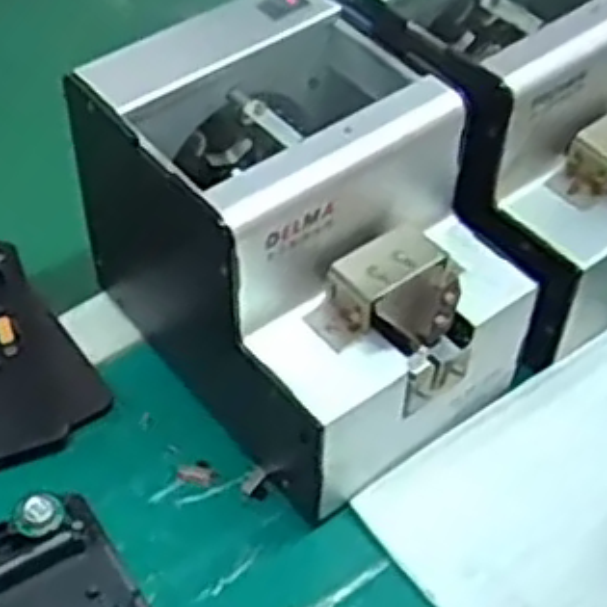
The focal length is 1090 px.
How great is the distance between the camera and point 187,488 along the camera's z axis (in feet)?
1.64

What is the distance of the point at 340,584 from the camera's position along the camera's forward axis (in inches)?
18.70

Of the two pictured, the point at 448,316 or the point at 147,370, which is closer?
the point at 448,316

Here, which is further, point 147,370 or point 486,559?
point 147,370

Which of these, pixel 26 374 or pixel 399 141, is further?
pixel 26 374

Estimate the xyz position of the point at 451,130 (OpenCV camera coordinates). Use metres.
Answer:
(0.065, -0.076, 0.484)

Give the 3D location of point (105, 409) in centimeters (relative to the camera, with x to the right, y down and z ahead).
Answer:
(-9.6, 5.1, 52.4)

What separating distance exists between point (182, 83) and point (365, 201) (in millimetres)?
96

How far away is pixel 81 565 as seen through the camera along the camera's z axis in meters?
0.47

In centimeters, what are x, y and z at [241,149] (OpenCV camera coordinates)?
(-3.0, -7.4, 52.6)

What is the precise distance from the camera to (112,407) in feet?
1.73

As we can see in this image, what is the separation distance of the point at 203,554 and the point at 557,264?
206mm

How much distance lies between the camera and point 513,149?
50.0 cm

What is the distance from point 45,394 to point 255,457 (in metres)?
0.11

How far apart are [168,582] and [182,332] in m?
0.13

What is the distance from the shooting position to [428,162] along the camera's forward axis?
503mm

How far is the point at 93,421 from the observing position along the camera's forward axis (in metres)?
0.52

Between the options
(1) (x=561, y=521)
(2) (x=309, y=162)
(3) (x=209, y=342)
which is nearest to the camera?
(2) (x=309, y=162)

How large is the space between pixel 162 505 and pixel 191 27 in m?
0.22

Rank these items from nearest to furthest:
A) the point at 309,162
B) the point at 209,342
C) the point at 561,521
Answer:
the point at 309,162
the point at 561,521
the point at 209,342

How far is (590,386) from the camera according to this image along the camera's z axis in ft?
1.76

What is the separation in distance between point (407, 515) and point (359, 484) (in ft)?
0.09

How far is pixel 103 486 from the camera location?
19.67 inches
